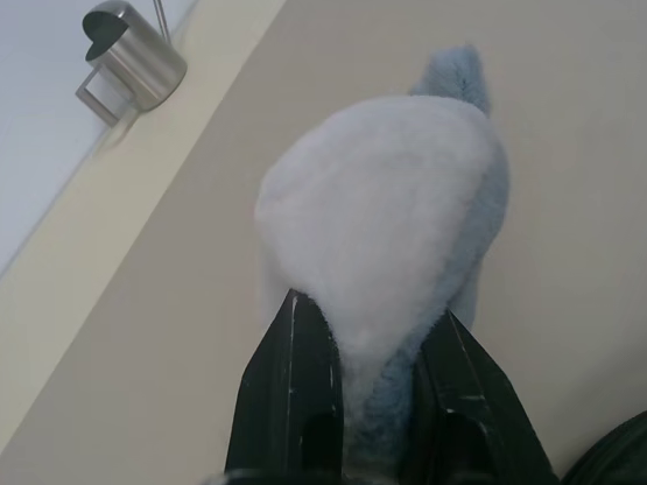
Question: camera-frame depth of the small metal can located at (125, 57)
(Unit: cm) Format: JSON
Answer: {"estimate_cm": 45.7}

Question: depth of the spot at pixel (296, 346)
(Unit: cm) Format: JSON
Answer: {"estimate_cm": 6.4}

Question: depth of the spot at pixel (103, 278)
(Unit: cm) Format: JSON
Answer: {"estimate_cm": 36.1}

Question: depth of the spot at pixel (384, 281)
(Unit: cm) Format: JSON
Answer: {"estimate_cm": 7.1}

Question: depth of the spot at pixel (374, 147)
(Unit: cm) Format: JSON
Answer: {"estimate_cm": 8.2}

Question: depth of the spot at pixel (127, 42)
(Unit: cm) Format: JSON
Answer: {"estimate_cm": 45.3}

